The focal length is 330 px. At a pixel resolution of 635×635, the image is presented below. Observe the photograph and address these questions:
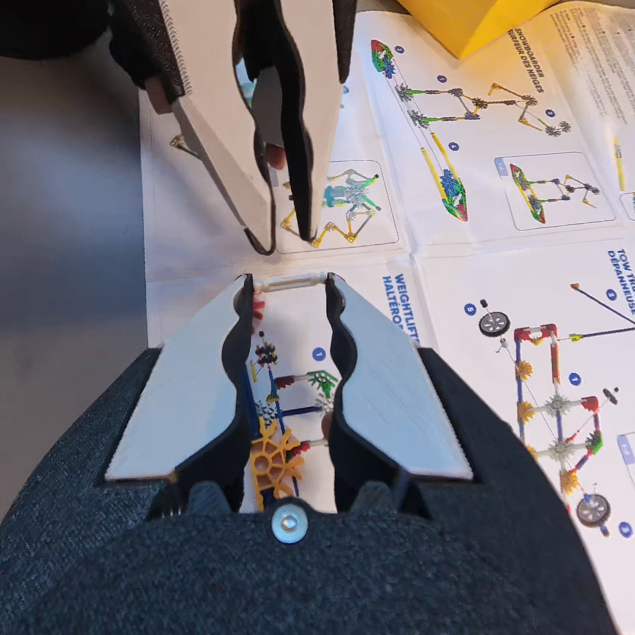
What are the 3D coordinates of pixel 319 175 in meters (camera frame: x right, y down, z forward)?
(0.000, -0.062, 0.140)

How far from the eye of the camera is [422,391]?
0.08 meters

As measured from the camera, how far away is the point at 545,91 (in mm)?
239

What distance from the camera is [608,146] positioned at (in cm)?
23.4

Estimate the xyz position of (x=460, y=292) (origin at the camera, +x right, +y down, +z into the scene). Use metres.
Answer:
(0.079, -0.015, 0.189)

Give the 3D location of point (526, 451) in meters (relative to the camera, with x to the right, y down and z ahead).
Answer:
(0.042, 0.027, 0.071)

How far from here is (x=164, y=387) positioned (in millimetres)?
78

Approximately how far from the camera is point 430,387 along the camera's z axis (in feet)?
0.28

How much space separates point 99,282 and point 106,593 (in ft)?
0.49

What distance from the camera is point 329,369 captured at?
0.544ft

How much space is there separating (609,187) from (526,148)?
5.9 centimetres

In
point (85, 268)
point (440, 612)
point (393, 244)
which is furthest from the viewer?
point (393, 244)

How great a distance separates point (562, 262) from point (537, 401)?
0.09 m

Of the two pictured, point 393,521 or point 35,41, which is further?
point 35,41

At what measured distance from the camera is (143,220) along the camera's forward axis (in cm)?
16.8

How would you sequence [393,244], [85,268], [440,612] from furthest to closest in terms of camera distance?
[393,244], [85,268], [440,612]

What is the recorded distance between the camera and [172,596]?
4.3 centimetres

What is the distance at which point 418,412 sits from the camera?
0.253ft

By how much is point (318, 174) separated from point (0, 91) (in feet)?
0.64

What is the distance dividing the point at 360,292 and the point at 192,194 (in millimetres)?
108

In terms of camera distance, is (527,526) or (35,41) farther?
(35,41)

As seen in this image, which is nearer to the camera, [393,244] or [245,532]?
[245,532]

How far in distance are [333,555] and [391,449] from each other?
0.081ft
